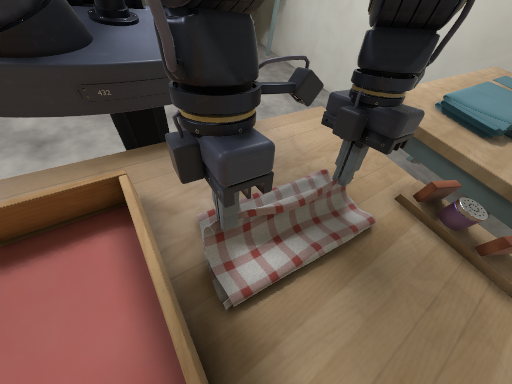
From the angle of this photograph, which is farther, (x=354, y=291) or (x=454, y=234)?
(x=454, y=234)

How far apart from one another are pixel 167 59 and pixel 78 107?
0.32m

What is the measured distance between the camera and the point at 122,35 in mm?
363

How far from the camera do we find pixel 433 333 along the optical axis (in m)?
0.26

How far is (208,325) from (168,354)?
44 mm

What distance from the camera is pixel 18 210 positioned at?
0.702 ft

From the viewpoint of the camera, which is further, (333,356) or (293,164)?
(293,164)

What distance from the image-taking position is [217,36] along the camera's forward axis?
4.46 inches

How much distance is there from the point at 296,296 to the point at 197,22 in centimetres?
28.3

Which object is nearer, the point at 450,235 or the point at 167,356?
the point at 167,356

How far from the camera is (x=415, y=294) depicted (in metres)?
0.28

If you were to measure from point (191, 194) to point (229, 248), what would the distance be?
0.12 metres

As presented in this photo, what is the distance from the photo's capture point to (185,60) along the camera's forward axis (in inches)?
4.52

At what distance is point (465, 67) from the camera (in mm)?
1551

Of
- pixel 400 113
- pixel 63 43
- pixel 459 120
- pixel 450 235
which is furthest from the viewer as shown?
pixel 459 120

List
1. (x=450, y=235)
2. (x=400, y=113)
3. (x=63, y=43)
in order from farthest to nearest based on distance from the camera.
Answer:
1. (x=450, y=235)
2. (x=63, y=43)
3. (x=400, y=113)

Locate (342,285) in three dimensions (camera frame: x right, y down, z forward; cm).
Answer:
(12.0, 12.9, 27.3)

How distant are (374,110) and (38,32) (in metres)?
0.45

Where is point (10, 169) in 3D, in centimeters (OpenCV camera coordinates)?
(-146.7, -13.4, 117.8)

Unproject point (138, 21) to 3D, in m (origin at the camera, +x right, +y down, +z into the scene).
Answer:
(-0.247, -0.358, 0.414)

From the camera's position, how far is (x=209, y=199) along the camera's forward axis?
322 millimetres

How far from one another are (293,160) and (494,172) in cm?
55.6

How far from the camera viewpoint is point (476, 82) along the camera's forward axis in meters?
1.02
